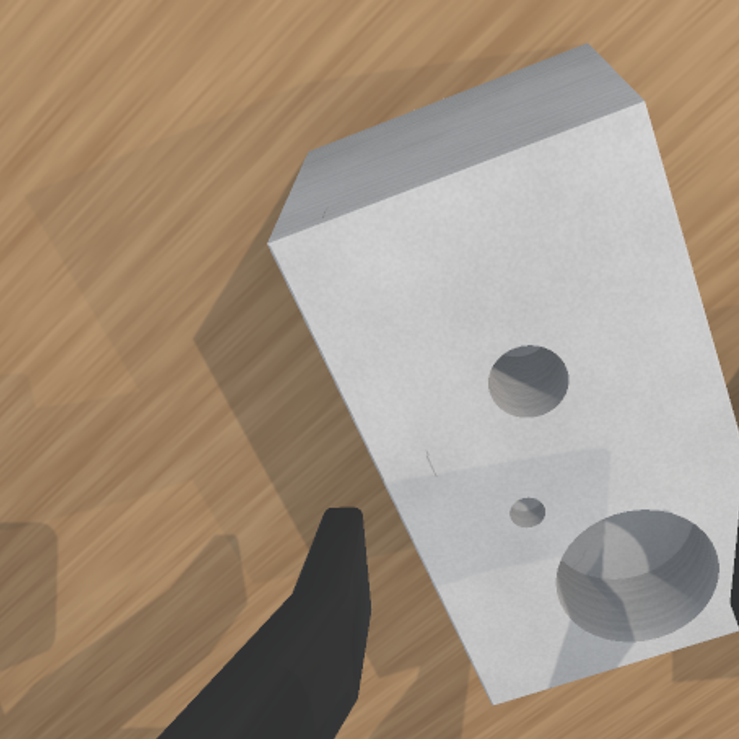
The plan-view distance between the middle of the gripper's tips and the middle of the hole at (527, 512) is 0.7 cm.
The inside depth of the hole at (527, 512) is 0.6 cm.
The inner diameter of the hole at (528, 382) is 1.5 cm.
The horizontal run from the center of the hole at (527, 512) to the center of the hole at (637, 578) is 2.9 cm.
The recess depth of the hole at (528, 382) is 2.7 cm.
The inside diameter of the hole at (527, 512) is 0.7 cm.
